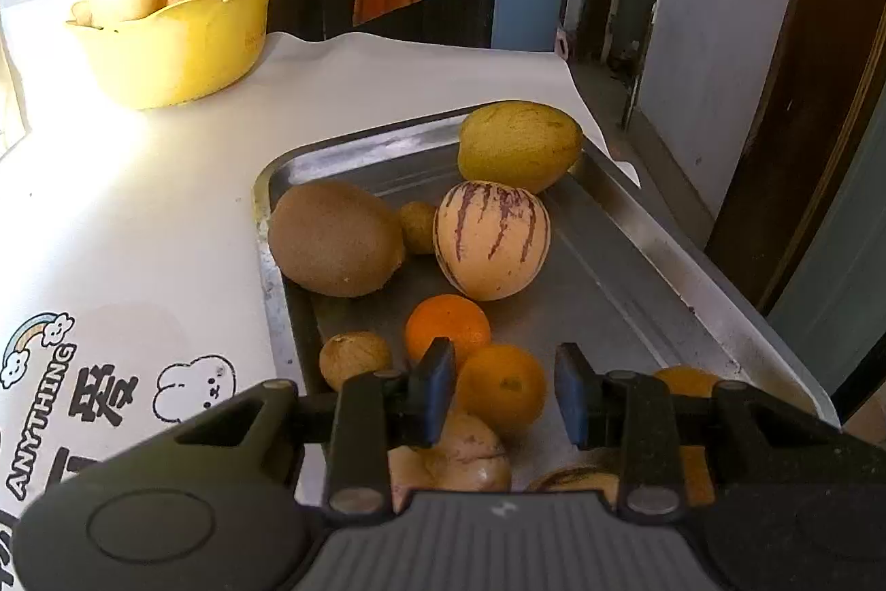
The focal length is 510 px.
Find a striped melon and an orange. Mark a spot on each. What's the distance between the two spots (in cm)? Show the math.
Striped melon: at (490, 231), depth ≈ 20.7 cm
Orange: at (452, 317), depth ≈ 19.3 cm
Gap in the image plane ≈ 3.6 cm
Depth gap = 20.7 − 19.3 = 1.4 cm
Distance = √(gap in the image plane² + depth gap²) = √(3.6² + 1.4²) = 3.9 cm
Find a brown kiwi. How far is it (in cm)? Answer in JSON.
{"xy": [335, 240], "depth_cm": 20.5}
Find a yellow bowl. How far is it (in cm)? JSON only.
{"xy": [173, 56], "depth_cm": 30.7}
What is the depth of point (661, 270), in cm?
25.0
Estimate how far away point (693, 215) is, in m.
1.286
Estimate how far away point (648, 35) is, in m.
1.539
